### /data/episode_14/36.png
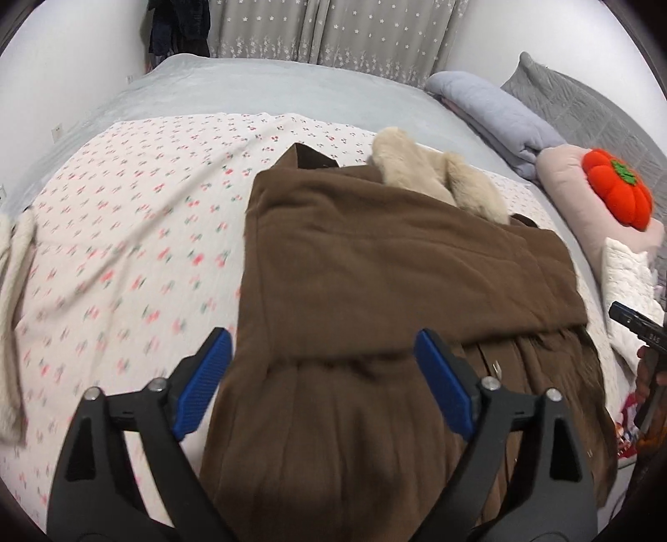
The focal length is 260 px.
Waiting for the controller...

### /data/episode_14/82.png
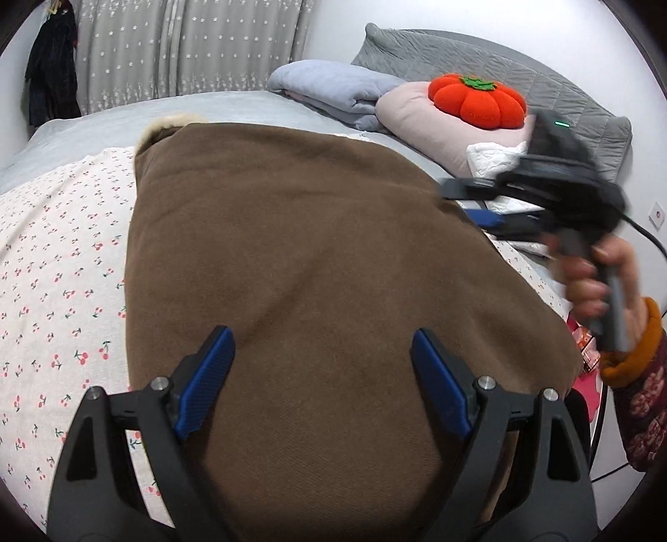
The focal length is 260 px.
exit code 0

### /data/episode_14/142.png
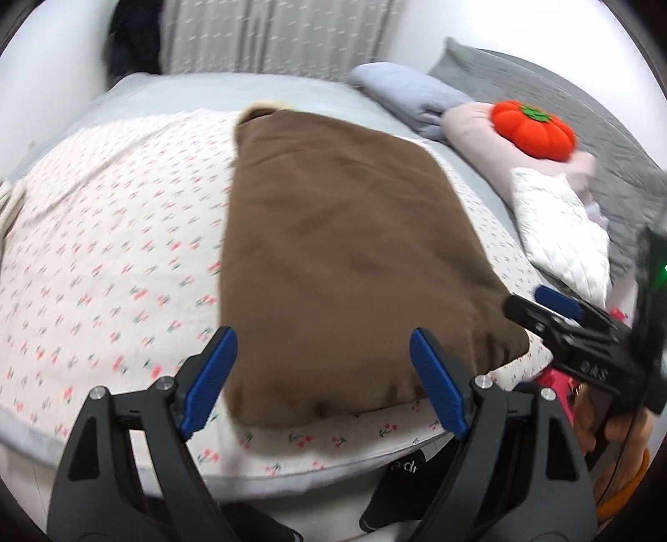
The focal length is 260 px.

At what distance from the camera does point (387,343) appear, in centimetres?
approximately 15.0 cm
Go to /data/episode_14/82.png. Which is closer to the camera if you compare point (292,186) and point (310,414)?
point (310,414)
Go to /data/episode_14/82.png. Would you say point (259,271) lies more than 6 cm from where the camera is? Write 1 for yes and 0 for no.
1
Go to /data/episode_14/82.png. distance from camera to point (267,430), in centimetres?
approximately 8.0 cm
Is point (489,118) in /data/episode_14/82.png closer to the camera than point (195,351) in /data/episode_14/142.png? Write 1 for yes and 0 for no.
0
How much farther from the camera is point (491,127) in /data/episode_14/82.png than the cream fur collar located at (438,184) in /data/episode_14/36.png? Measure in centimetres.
23.1 cm
